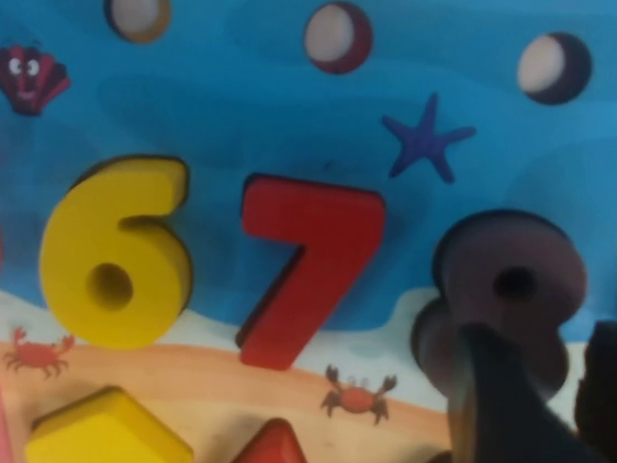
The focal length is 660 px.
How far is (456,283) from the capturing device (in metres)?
0.130

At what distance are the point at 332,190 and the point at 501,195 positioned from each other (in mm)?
33

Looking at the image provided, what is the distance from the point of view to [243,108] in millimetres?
128

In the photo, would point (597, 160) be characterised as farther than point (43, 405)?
No

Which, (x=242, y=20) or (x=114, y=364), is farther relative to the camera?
(x=114, y=364)

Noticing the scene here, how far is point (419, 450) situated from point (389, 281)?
41mm

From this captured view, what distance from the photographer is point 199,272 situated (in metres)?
0.139

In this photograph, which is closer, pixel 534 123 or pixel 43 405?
pixel 534 123

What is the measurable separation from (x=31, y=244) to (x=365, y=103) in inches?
2.98

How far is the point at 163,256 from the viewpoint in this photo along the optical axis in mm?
130

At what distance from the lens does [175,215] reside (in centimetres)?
13.6

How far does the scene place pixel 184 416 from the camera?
150 millimetres

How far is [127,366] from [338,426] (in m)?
0.049

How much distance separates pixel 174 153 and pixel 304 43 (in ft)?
0.109

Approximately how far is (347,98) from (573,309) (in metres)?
0.059

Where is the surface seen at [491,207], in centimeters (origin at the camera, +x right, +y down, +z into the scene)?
(3.5, -0.5, 13.0)

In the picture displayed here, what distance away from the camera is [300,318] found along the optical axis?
0.134 meters

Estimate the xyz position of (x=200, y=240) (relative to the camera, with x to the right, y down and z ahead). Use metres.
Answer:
(-0.022, 0.002, 0.137)

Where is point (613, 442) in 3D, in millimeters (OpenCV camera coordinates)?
(48, 34, 107)

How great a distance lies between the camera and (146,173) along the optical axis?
12.5 centimetres

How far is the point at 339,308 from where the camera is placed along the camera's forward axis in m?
0.139
